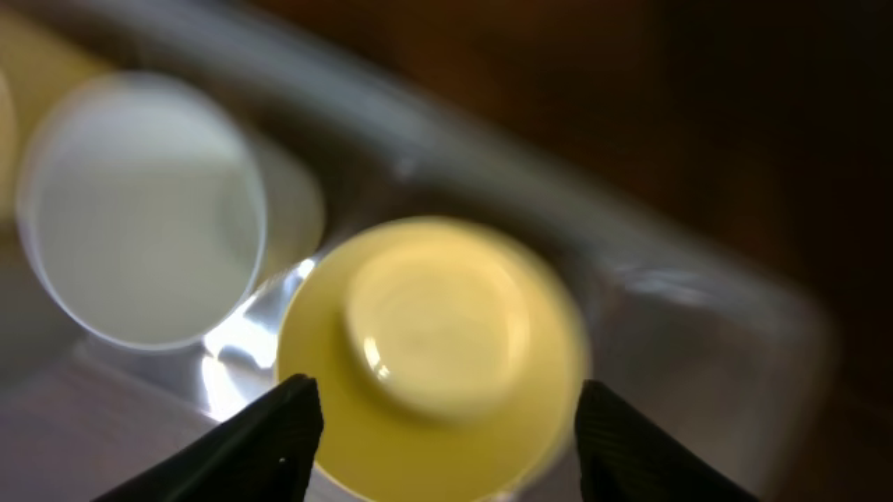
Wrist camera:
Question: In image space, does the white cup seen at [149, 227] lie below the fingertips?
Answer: No.

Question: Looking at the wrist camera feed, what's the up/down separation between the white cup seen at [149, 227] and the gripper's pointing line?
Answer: Up 0.9in.

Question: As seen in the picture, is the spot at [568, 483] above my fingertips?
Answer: No.

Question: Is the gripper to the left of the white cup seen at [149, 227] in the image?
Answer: No.

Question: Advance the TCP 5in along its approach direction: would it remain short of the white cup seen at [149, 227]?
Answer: No.

